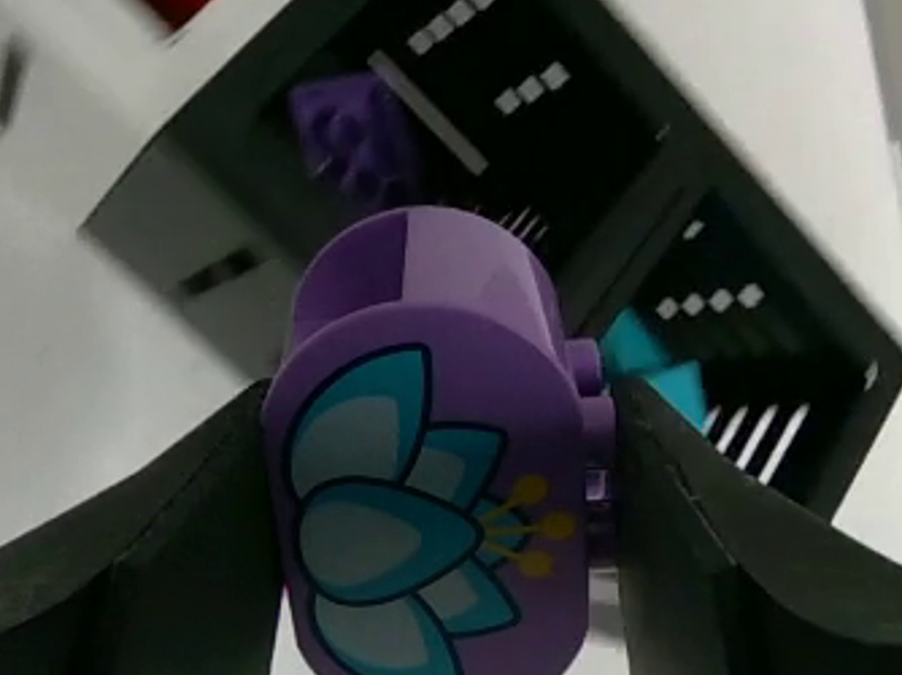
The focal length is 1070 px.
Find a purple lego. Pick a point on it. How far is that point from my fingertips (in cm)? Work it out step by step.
Where the fingertips would meet: pixel (454, 405), depth ≈ 14.9 cm
Purple lego: pixel (436, 414), depth ≈ 12.3 cm
Ahead = object depth − fingertip depth = 12.3 − 14.9 = -2.6 cm
Right of the fingertips ≈ -0.1 cm
Down from the fingertips ≈ -0.2 cm
Total distance = √(ahead² + right² + down²) = √((-2.6)² + (-0.1)² + (-0.2)²) = 2.6 cm
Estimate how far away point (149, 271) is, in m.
0.310
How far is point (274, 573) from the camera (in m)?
0.131
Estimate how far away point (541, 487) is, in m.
0.125
